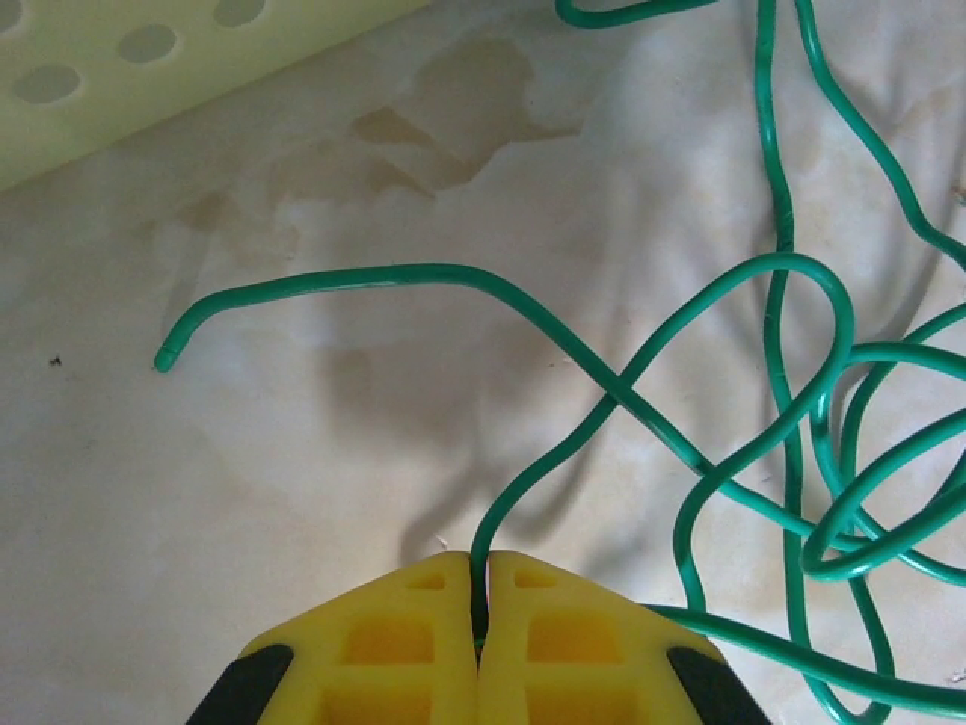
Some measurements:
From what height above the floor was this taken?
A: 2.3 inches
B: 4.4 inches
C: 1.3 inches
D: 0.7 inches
B
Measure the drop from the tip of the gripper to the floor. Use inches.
0.6 inches
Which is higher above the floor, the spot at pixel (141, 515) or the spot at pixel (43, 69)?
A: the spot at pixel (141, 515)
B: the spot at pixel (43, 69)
B
